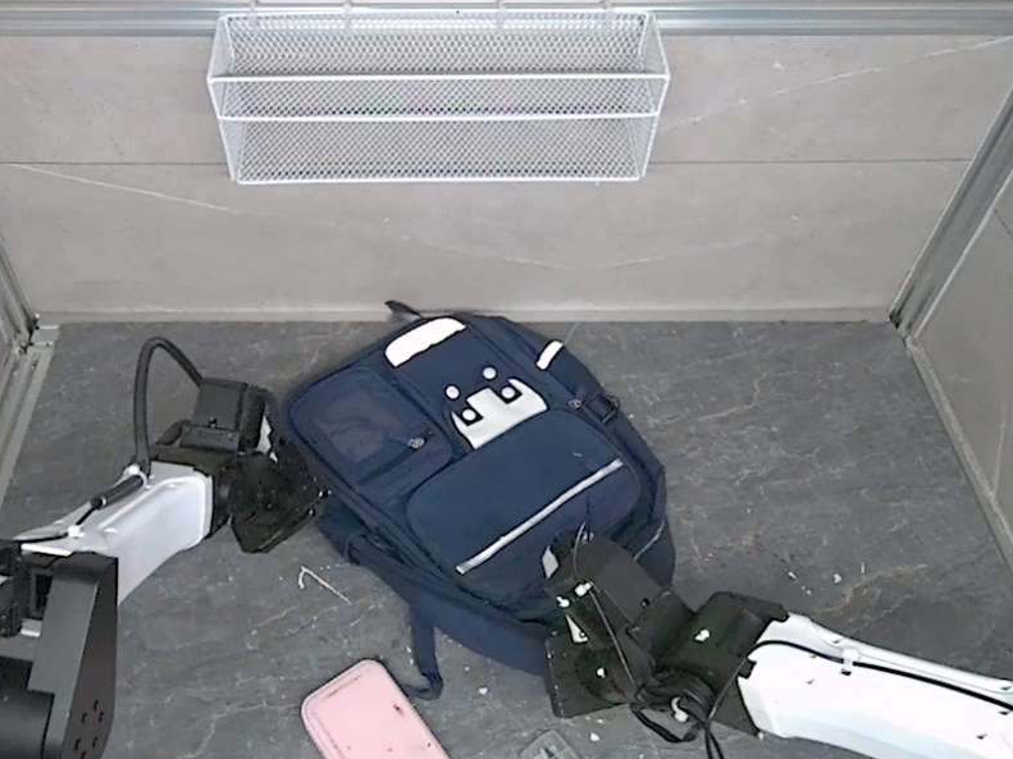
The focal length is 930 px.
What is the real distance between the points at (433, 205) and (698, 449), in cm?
43.2
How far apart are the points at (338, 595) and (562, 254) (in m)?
0.520
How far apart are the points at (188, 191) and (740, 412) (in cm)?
71.8
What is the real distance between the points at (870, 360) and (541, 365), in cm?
43.8
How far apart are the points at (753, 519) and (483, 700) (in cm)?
37.5
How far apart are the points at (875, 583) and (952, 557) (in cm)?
10.1
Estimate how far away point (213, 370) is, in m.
1.180
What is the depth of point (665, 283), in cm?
123.4
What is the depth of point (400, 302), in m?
1.255
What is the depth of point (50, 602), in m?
0.502
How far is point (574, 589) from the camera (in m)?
0.669
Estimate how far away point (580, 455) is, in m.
1.013
